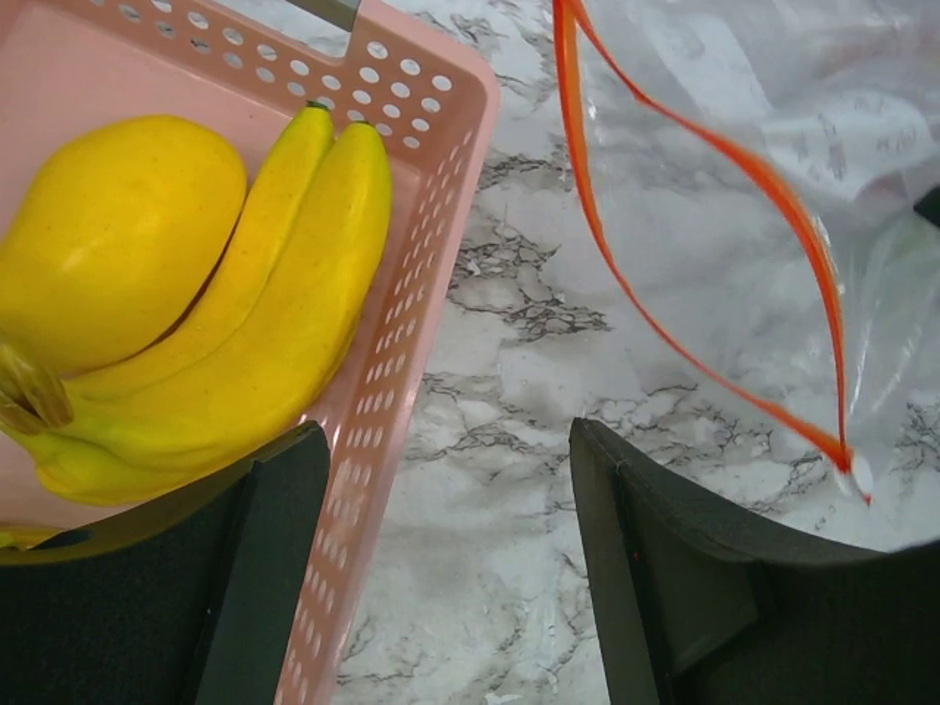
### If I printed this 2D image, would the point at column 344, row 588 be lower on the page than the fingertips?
Yes.

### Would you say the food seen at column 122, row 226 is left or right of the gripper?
The food seen at column 122, row 226? left.

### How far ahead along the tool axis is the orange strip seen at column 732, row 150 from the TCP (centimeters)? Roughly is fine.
29 centimeters along the approach axis.

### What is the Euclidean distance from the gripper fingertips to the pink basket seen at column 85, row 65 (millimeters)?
253 millimeters, roughly.

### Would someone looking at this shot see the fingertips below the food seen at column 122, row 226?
Yes.

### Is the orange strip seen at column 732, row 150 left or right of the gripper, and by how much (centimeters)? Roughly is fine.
My estimate is 19 centimeters right.

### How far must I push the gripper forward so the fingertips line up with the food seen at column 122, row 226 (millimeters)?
86 millimeters more.

